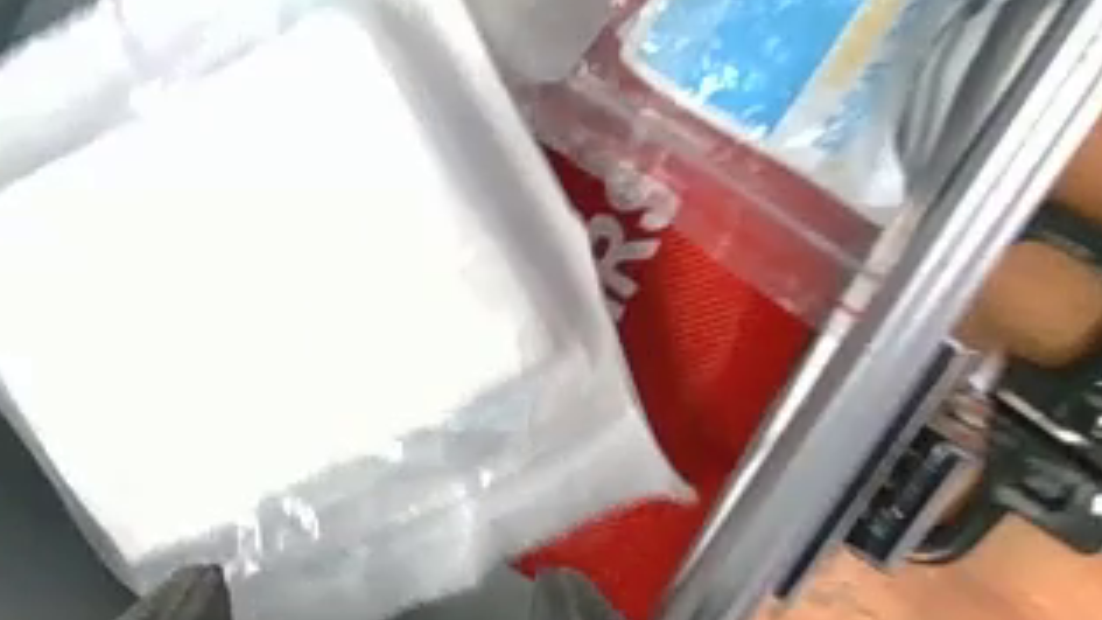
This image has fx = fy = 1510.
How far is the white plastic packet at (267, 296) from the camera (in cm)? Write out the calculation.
Physical size ~ 9.0 cm
Edge pixels: (15, 423), (540, 160)
Size in the image = sqrt((540 - 15)**2 + (423 - 160)**2) = 587 px
Distance from the camera = focal length * physical size / size in the image = 1510 * 9.0 / 587 = 23.2 cm
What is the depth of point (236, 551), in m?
0.231
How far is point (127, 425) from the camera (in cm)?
22.9
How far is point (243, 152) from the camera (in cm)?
21.4
